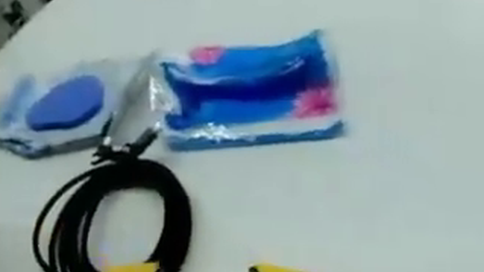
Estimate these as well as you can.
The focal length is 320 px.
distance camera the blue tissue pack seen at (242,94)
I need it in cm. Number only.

23.3

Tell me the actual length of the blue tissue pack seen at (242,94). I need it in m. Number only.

0.138

